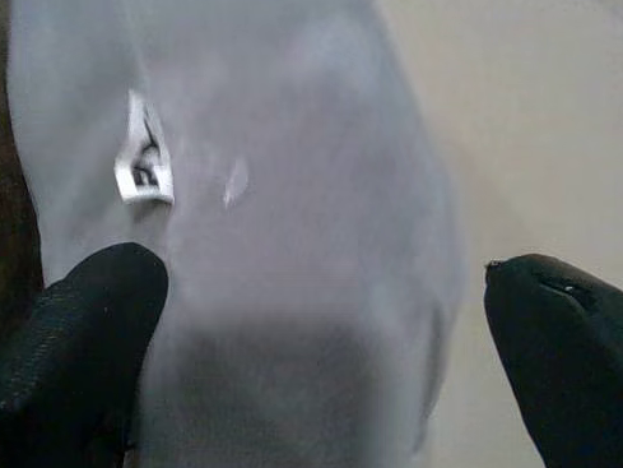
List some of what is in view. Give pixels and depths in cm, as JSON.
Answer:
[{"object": "pillow", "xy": [264, 248], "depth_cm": 10.2}]

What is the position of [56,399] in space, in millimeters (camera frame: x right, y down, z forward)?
(-32, 21, 63)

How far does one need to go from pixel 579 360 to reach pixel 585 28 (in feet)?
1.970

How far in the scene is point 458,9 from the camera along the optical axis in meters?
0.579

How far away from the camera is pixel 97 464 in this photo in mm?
74

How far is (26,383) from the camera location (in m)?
0.059

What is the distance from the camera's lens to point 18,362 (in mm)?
61

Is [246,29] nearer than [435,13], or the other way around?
[246,29]

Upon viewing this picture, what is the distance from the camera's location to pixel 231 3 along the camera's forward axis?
0.397 ft

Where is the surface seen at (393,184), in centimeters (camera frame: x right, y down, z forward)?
(1.8, -1.1, 11.6)

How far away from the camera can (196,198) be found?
0.345 feet

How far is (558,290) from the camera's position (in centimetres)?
8.5

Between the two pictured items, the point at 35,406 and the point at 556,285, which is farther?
the point at 556,285

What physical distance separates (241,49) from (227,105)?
15mm

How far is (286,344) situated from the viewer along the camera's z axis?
98mm

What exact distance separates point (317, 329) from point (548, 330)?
0.040 meters

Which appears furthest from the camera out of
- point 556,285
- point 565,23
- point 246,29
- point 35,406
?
point 565,23
